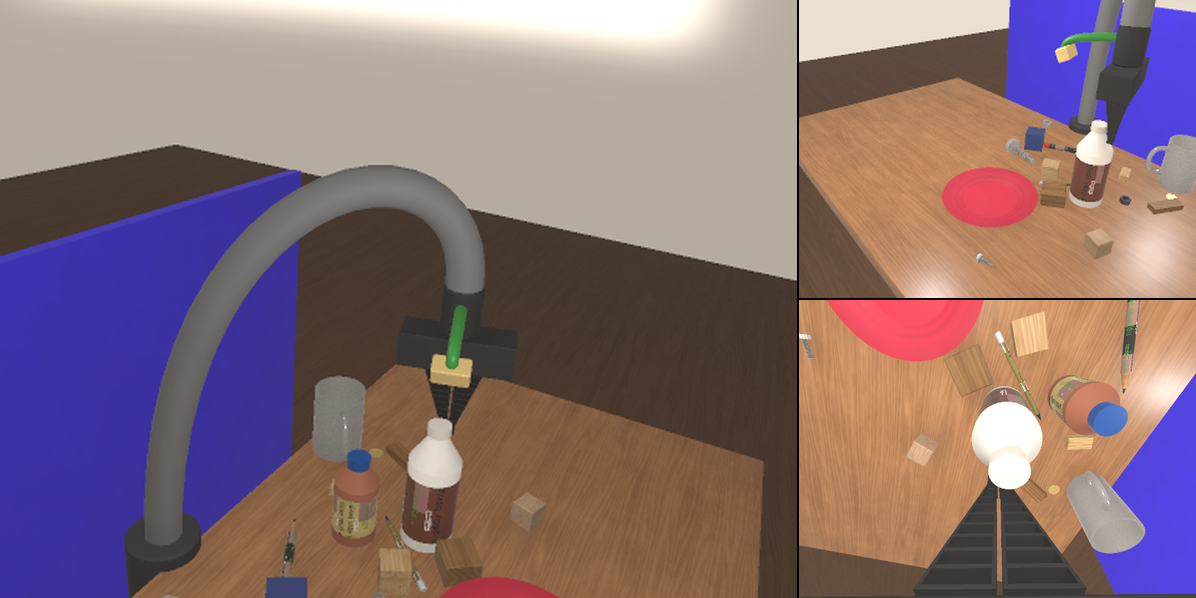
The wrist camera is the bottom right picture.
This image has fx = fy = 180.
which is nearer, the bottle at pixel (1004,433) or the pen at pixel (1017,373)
It's the bottle.
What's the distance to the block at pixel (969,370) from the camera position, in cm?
Its depth is about 22.8 centimeters.
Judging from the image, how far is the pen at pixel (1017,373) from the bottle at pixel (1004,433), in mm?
roughly 142 millimeters
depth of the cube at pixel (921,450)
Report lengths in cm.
It's 27.8 centimeters away.
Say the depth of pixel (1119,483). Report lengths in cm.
Roughly 67.3 centimeters.
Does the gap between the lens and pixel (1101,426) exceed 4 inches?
Yes
